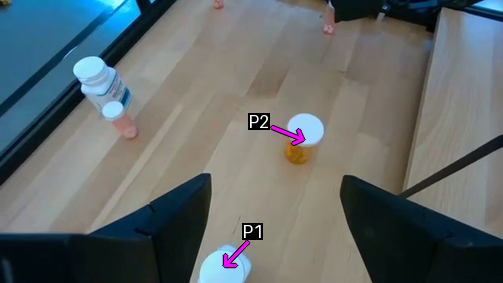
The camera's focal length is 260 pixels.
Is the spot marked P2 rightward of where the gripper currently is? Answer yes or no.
yes
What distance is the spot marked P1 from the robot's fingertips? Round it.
15 cm
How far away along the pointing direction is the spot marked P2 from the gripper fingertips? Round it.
19 cm
